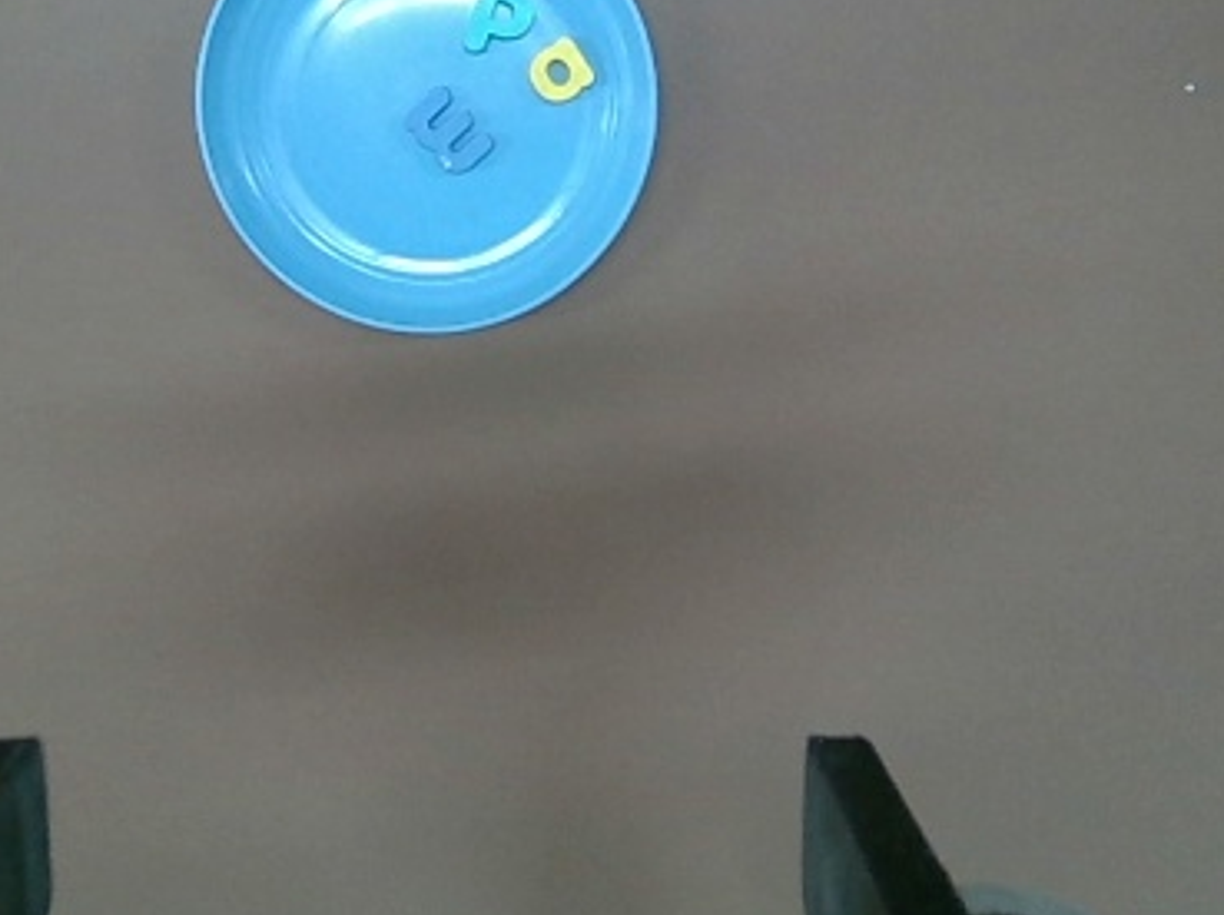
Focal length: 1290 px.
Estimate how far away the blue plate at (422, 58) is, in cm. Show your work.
Real size ≈ 19.7 cm
Opposite edges: (197, 101), (655, 101)
Size in the image = 655 - 197 = 458 px
Distance from the camera = focal length · real size / size in the image = 1290 · 19.7 / 458 = 55.5 cm
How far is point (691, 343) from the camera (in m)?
0.597
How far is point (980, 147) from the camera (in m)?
0.581
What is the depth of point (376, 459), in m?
0.606
